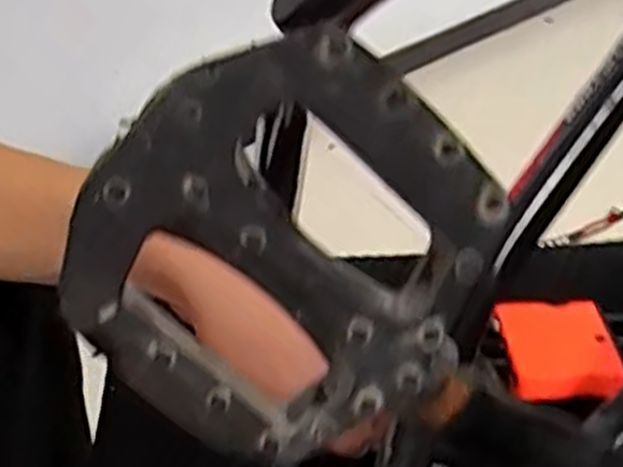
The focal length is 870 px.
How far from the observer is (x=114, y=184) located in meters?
0.180

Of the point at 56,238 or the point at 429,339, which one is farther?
the point at 56,238

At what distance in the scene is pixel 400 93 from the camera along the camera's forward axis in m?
0.186

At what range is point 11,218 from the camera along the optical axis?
35.8cm

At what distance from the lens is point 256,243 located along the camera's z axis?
189mm

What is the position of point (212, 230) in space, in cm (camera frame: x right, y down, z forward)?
(-2.1, -0.1, 18.8)

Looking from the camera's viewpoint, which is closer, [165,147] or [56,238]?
[165,147]

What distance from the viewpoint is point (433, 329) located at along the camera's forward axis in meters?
0.199

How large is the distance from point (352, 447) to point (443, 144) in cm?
20.9

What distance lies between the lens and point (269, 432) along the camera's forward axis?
199 mm

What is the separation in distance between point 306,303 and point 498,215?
0.047 metres

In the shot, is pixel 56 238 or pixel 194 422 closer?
pixel 194 422

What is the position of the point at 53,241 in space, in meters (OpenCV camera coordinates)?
(-0.106, 0.003, 0.353)

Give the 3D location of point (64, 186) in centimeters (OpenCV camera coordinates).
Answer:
(-10.3, -1.9, 35.7)

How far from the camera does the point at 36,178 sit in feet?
1.181

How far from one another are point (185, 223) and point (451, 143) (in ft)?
0.198

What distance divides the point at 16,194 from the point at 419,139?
22.3 cm

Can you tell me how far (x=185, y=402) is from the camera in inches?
7.78

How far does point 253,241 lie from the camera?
189mm

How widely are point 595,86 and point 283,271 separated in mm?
172
